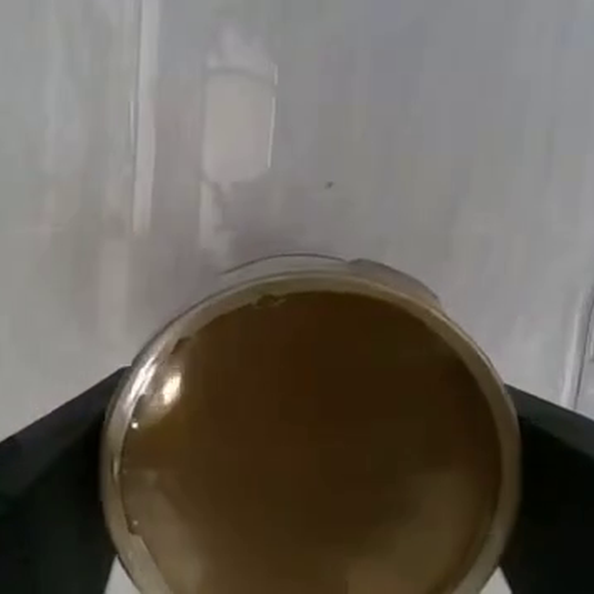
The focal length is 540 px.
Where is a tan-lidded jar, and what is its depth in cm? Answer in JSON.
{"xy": [310, 453], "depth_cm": 7.9}
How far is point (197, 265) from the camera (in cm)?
18.4
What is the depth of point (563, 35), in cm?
17.1
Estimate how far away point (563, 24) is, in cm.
17.1
